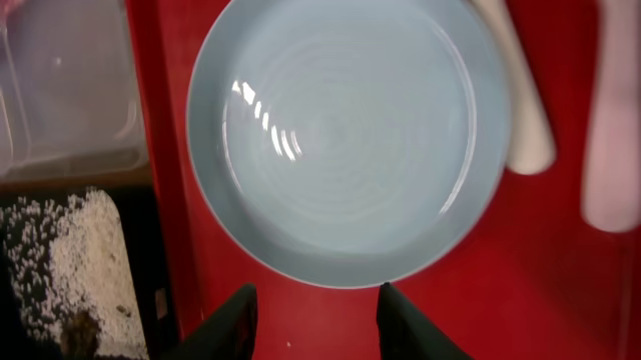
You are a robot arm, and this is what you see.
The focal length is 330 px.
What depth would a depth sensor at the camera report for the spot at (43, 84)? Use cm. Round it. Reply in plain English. That's 29 cm.
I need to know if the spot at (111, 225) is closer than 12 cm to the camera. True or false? False
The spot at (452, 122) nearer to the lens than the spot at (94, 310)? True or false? True
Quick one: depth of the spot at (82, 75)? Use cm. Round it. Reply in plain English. It's roughly 27 cm from the lens.
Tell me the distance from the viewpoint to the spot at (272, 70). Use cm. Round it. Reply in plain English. 20 cm.
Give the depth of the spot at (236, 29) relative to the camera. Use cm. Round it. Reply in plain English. About 21 cm from the camera.
